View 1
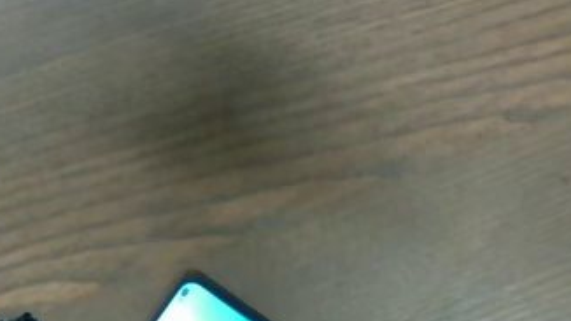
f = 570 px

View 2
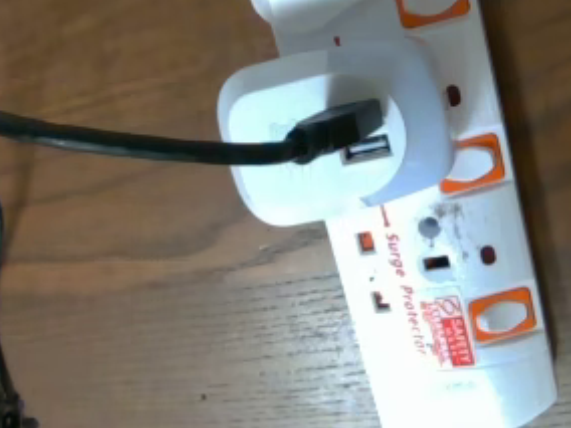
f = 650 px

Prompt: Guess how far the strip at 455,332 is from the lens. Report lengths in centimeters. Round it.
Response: 22 cm

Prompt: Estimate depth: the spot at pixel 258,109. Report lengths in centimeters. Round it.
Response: 19 cm

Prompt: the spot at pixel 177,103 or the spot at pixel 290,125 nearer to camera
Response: the spot at pixel 290,125

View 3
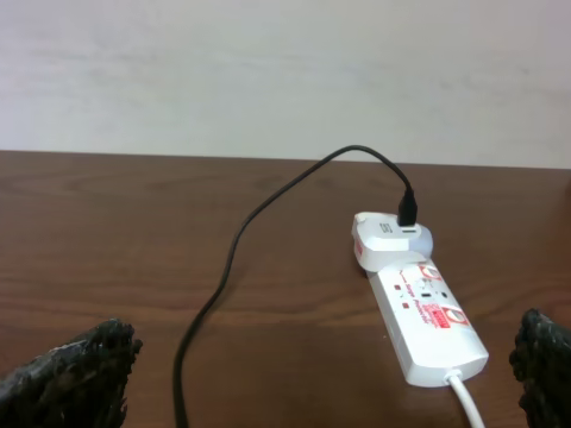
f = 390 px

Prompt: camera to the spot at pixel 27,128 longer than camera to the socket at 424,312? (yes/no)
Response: yes

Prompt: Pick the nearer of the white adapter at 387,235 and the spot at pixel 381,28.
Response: the white adapter at 387,235

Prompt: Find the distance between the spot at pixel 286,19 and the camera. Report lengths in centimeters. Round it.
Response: 53 cm

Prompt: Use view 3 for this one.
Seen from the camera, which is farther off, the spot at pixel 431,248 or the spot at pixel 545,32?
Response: the spot at pixel 545,32

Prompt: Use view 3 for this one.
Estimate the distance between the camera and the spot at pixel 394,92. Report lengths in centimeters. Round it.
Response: 58 cm

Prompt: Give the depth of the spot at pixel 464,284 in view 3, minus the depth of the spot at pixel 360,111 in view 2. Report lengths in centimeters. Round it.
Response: 21 cm

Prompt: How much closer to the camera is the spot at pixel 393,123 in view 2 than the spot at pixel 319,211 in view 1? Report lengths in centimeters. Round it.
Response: 13 cm

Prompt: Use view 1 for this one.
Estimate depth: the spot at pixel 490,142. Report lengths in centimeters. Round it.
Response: 31 cm

